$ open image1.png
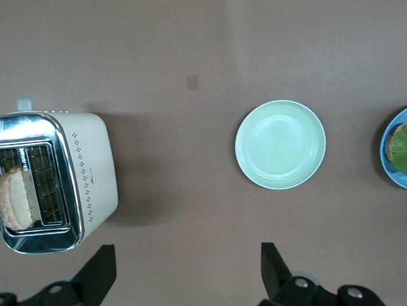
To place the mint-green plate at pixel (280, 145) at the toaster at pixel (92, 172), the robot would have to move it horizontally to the left in the image.
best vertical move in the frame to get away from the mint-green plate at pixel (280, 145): down
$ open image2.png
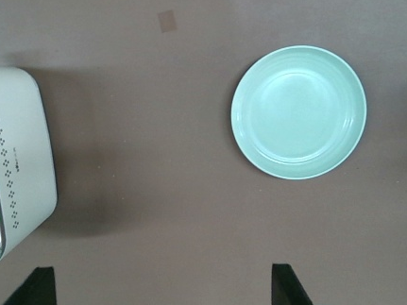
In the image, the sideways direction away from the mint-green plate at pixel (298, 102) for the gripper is left.
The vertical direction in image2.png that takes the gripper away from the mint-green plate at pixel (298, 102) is down.
